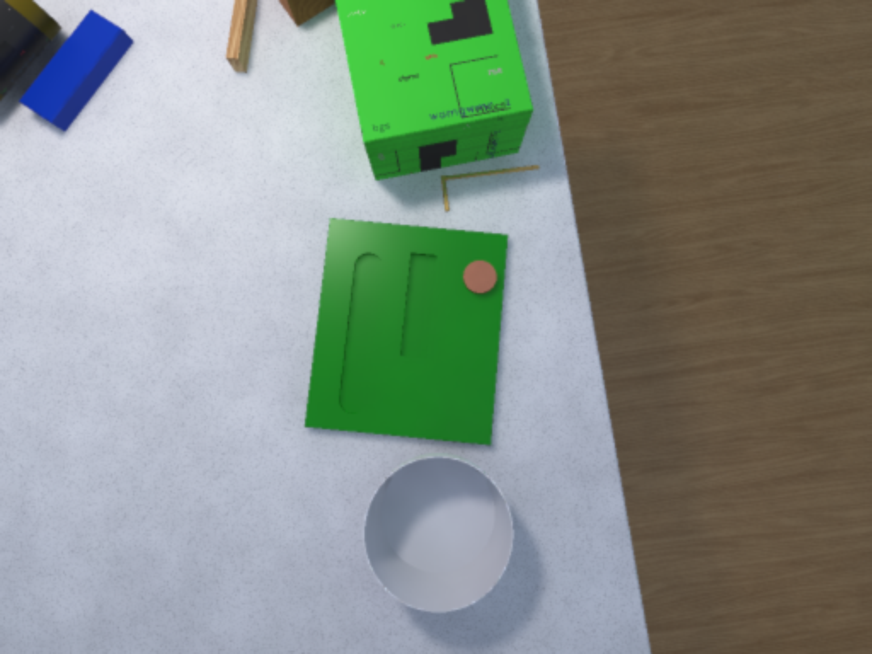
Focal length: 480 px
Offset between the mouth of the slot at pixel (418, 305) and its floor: 0.005 metres
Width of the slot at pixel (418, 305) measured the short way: 0.022 metres
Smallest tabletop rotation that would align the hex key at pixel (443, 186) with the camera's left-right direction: 7°
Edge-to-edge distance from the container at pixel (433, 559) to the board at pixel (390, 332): 0.010 metres
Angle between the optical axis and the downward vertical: 6°
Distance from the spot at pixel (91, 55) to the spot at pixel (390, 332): 0.353 metres
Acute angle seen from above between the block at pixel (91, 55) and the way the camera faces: 34°
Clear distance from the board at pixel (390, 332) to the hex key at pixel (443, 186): 0.017 metres
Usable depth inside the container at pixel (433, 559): 0.050 metres
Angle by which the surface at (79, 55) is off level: 0°
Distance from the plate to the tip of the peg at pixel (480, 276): 0.006 metres
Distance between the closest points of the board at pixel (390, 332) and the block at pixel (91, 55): 0.243 metres
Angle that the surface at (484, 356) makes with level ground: 0°
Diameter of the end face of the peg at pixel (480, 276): 0.027 metres
